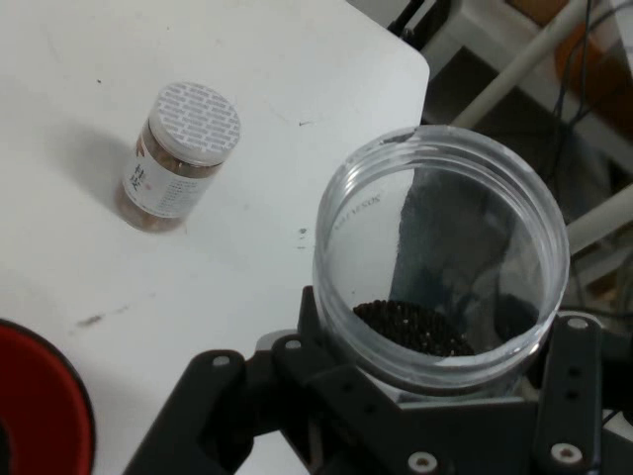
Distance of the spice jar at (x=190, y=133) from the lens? Looks like 41.8 centimetres.
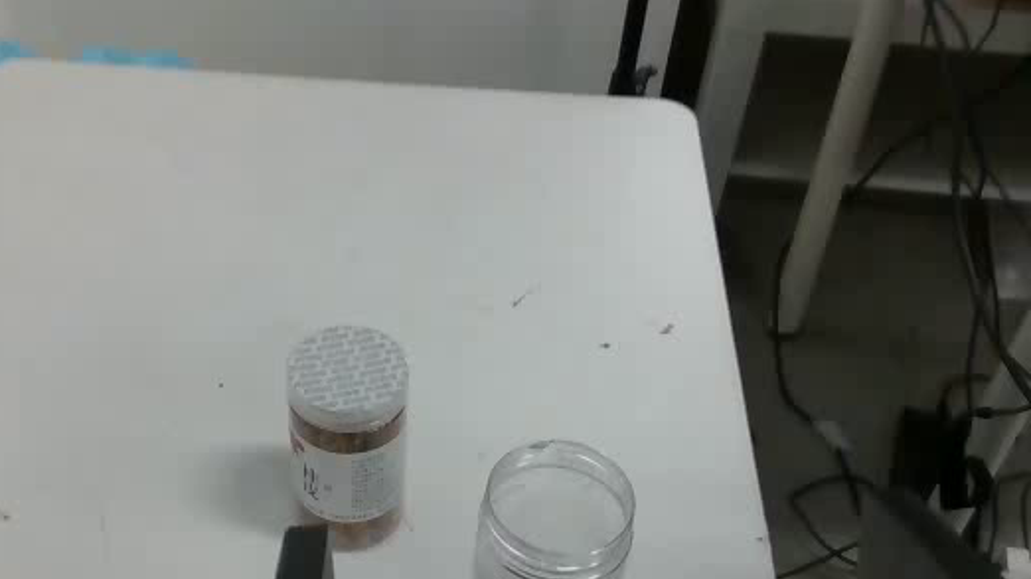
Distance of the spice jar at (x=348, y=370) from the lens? Looks like 61.1 centimetres.
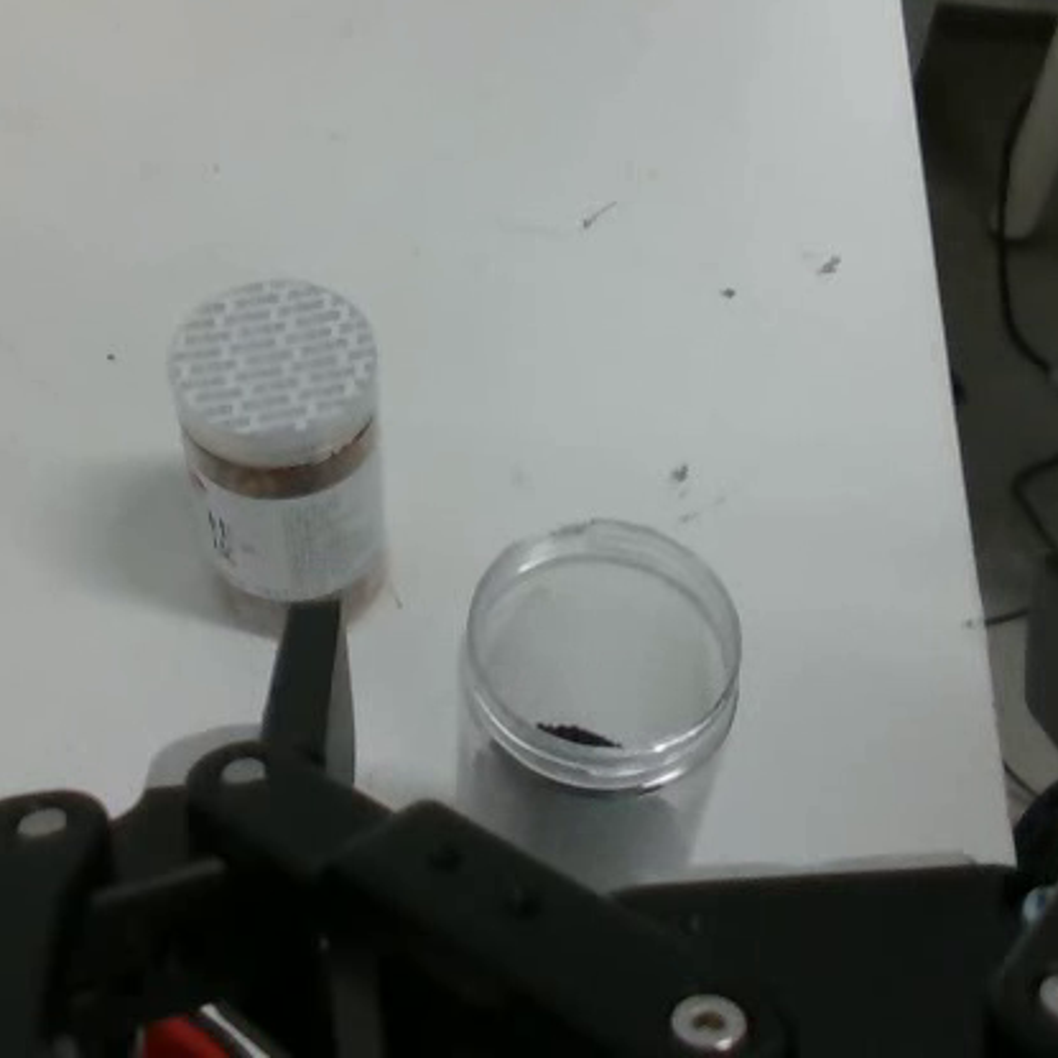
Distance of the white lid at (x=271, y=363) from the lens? Looks like 46.5 centimetres.
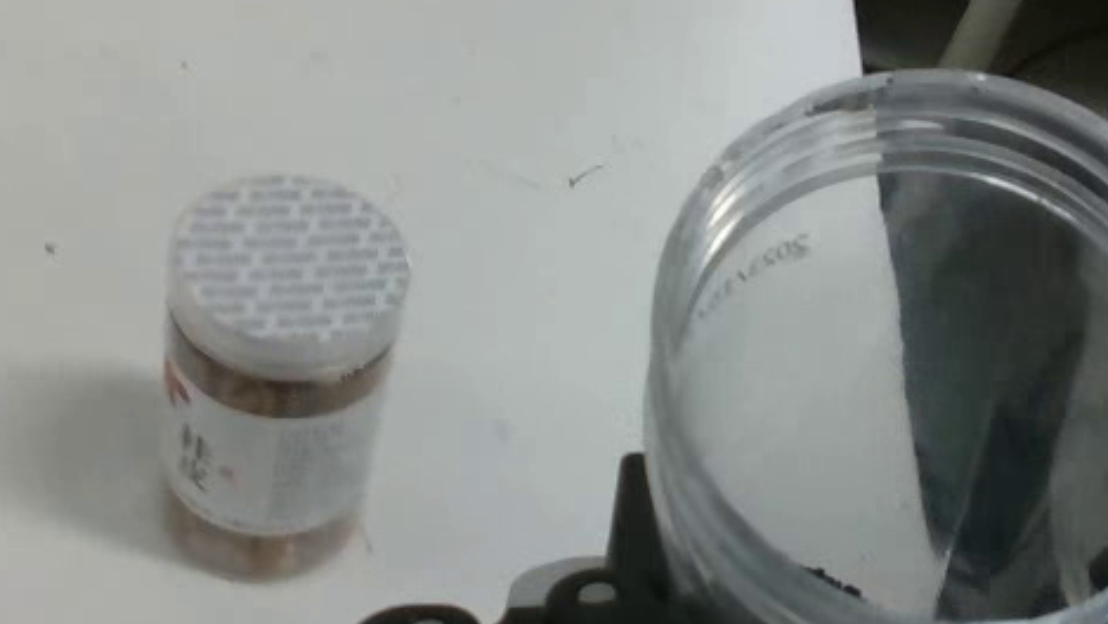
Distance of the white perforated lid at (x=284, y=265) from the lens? Looks like 38.7 centimetres.
